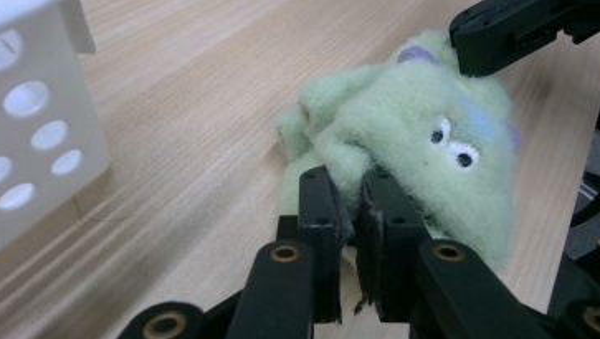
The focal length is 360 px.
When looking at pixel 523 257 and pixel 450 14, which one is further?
pixel 450 14

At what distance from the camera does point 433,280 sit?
2.31 inches

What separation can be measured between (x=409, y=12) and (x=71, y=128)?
0.671 ft

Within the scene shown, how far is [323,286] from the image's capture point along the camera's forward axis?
0.249 ft

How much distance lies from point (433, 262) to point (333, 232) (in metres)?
0.020

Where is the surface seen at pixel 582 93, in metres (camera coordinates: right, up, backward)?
(0.191, 0.051, -0.232)

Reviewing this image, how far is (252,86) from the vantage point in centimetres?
16.8

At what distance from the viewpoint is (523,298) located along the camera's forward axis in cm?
14.8

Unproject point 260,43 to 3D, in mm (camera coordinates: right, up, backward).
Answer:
(-20, 63, -182)

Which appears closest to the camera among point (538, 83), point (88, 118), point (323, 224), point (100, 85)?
point (323, 224)

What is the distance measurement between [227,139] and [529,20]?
0.131 m

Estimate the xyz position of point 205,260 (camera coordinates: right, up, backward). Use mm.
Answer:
(-33, -32, -126)

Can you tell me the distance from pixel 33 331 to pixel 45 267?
0.060 feet

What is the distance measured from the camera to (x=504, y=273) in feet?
0.497

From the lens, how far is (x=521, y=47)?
0.143 m

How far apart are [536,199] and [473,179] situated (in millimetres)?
113

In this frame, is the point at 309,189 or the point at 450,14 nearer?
the point at 309,189

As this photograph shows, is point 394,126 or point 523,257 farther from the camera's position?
point 523,257

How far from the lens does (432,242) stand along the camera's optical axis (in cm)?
6.8

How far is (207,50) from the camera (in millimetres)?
171

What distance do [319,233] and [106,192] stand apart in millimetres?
91

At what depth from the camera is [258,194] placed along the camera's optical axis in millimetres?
143

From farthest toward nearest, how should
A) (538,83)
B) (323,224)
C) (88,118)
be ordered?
(538,83) > (88,118) > (323,224)
